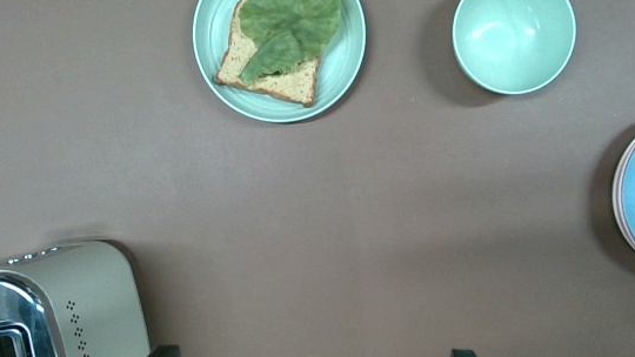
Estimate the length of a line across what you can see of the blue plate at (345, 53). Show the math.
Actual size ≈ 20.0 cm
Opposite edges: (193, 34), (365, 34)
Apparent size = 365 - 193 = 172 px
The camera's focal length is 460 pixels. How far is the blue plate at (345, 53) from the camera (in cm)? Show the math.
Distance from the camera = focal length × actual size / apparent size = 460 × 20.0 / 172 = 53.5 cm
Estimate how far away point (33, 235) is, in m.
0.563
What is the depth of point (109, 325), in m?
0.478
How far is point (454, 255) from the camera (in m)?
0.564
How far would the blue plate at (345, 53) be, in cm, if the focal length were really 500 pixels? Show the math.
Distance from the camera = focal length × actual size / apparent size = 500 × 20.0 / 172 = 58.1 cm
